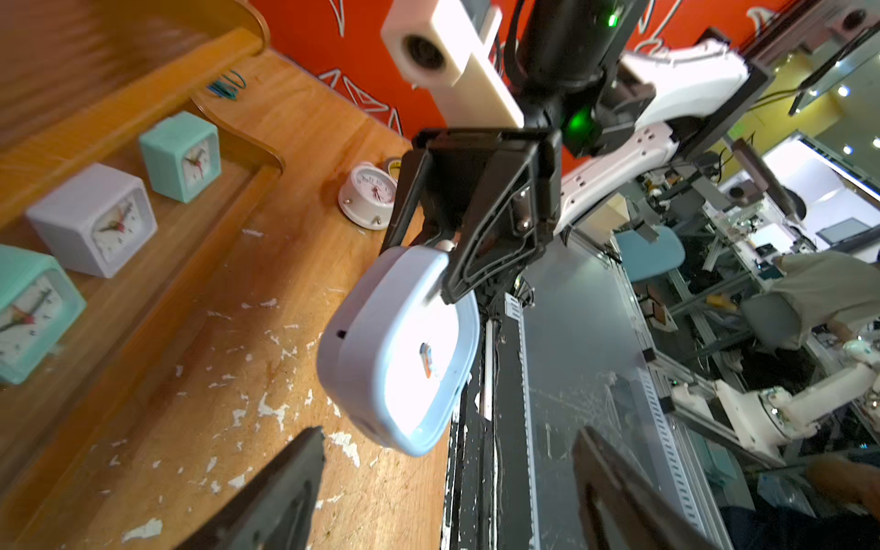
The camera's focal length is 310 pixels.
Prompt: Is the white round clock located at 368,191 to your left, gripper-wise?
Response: yes

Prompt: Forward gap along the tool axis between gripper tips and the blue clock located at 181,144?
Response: 23.6 centimeters

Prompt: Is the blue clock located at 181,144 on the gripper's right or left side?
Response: left

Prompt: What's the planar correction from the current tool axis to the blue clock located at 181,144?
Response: left 24.0 centimeters, up 5.4 centimeters

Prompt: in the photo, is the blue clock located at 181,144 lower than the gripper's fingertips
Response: no

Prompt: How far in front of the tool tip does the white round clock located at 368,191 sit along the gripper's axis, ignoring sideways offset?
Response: 37.8 centimeters

